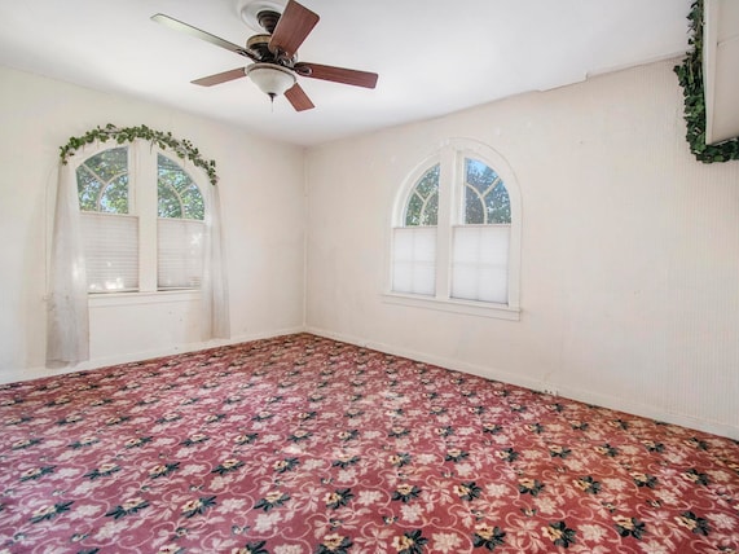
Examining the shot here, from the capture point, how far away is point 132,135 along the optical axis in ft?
13.8

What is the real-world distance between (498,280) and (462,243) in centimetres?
58

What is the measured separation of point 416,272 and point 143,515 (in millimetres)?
3476

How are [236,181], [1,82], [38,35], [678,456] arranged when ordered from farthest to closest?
[236,181], [1,82], [38,35], [678,456]

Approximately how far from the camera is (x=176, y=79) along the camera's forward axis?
368cm

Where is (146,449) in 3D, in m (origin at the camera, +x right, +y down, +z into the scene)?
(-1.44, 1.12, 2.53)

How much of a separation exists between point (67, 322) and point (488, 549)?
420 cm

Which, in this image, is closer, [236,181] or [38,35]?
[38,35]

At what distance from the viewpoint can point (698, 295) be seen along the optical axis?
279 cm

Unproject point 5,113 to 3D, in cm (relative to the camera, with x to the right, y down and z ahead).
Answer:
(-330, -149, 361)

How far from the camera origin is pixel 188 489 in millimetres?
2114

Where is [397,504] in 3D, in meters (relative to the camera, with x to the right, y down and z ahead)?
(0.15, 1.18, 1.97)

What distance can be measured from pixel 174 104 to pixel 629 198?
4.71 meters

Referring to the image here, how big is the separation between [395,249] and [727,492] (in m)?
3.66

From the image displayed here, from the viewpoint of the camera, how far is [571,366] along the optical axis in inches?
134

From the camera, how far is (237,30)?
2769 mm

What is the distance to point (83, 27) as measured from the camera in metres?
2.88

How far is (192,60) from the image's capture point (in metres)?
3.27

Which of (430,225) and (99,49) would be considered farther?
(430,225)

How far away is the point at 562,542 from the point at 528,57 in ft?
10.6

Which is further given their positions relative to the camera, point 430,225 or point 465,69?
point 430,225

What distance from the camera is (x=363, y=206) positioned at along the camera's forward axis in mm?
5192

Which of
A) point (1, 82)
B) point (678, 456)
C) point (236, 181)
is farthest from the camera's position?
point (236, 181)
